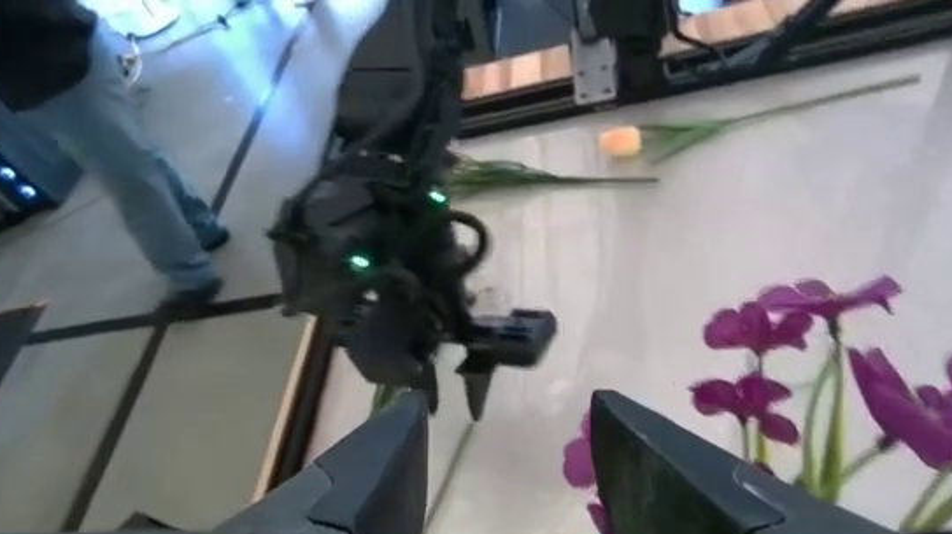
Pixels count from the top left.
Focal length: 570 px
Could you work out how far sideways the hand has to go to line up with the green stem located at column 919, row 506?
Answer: 29.9 cm right.
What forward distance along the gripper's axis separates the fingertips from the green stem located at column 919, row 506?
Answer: 21.5 cm.
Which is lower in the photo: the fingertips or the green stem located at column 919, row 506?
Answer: The green stem located at column 919, row 506.
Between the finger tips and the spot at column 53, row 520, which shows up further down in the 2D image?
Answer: The spot at column 53, row 520.
